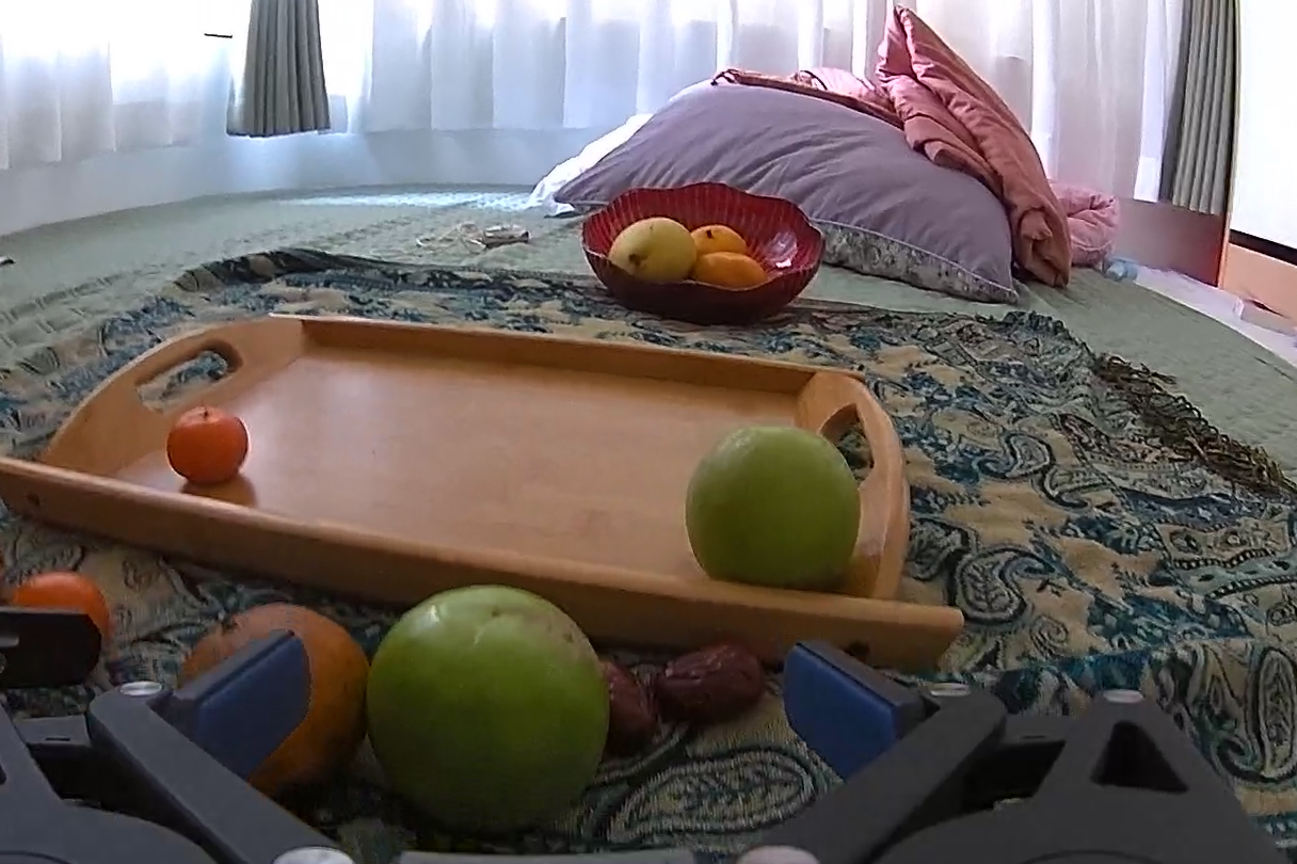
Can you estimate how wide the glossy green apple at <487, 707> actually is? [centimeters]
5.5cm
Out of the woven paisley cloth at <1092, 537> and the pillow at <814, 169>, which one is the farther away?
The pillow
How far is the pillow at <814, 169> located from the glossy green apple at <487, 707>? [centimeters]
100.1cm
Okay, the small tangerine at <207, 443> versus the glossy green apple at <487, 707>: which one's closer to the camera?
The glossy green apple
